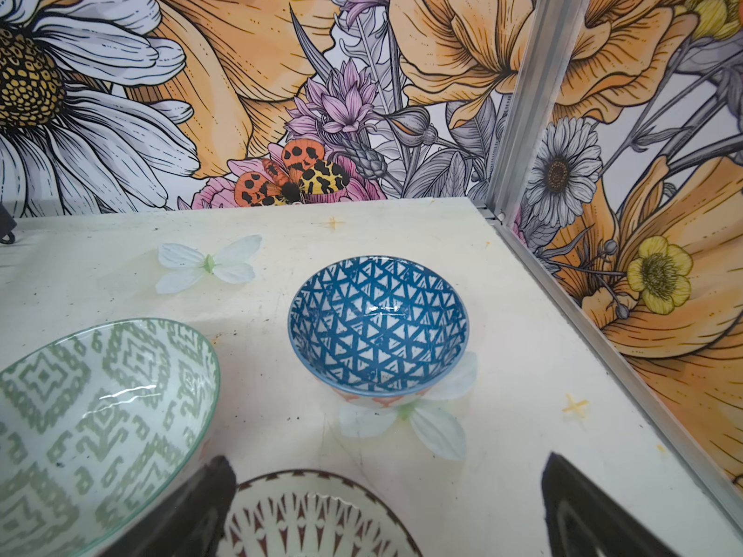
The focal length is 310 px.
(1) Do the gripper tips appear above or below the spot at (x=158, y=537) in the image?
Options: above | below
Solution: above
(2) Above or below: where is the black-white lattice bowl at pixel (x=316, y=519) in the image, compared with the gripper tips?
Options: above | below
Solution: below
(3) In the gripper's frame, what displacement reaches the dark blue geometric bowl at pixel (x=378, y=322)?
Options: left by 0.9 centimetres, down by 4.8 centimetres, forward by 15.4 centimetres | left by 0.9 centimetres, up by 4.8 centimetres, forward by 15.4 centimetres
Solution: left by 0.9 centimetres, down by 4.8 centimetres, forward by 15.4 centimetres
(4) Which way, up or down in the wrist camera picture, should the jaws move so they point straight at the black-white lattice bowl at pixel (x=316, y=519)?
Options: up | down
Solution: down
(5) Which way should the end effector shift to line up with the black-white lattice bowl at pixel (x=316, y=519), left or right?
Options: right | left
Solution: left
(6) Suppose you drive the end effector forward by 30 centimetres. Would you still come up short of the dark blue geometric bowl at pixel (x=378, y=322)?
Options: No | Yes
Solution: No
